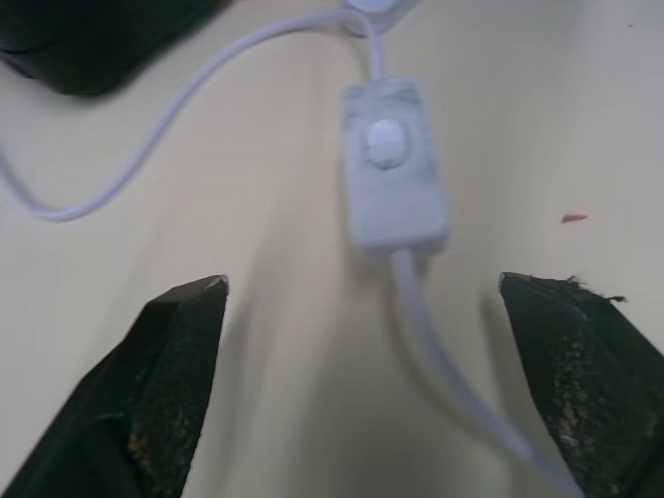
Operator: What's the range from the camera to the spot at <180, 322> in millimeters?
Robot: ~73 mm
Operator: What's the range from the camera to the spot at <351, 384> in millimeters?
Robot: ~118 mm
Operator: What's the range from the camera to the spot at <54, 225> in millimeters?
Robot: ~183 mm
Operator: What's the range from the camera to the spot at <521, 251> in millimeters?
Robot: ~125 mm
